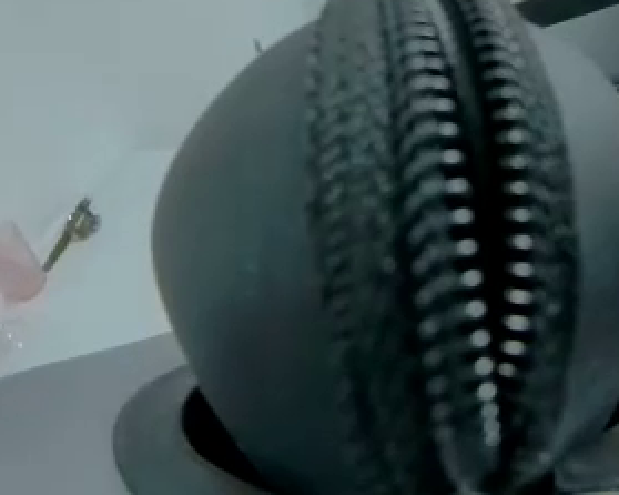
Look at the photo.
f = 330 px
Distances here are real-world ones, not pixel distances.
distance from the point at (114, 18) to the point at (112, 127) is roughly 238 millimeters
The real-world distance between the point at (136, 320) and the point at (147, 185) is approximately 295 millimeters.
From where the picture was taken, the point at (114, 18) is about 615 millimeters away.
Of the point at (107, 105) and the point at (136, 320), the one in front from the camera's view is the point at (136, 320).
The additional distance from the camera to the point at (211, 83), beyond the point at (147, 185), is 386 millimeters.
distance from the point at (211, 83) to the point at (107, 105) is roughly 453 millimeters
